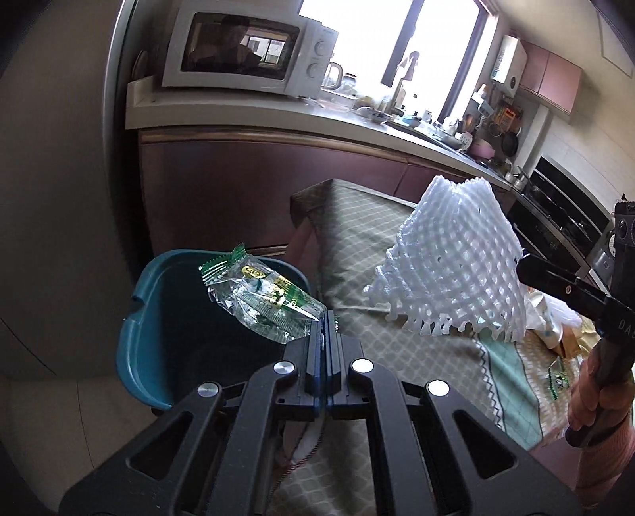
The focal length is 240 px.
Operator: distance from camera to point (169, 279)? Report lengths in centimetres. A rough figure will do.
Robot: 25
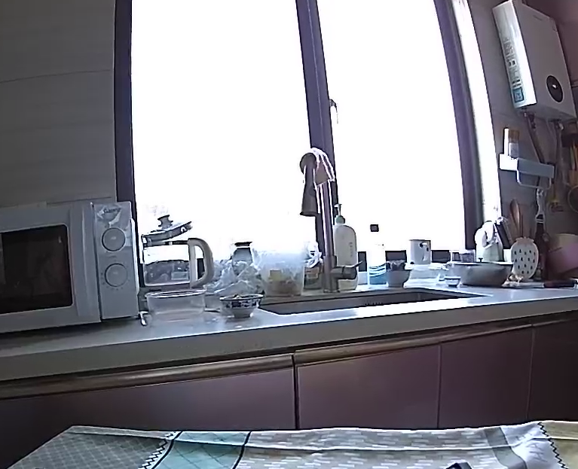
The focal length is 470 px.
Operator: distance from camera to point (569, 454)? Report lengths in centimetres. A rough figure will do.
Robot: 38
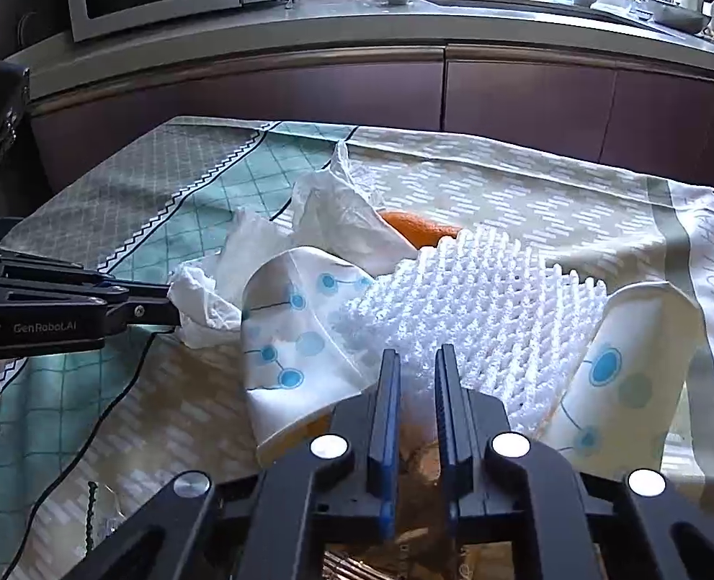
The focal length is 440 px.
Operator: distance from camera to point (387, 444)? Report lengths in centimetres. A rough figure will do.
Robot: 8
